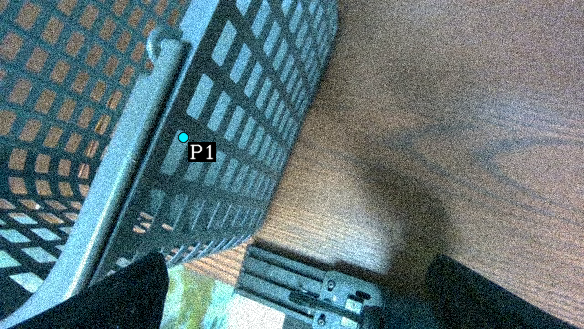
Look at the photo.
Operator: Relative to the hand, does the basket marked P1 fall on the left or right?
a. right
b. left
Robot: b
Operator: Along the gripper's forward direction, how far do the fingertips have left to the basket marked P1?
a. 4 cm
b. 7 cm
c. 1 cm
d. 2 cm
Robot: b
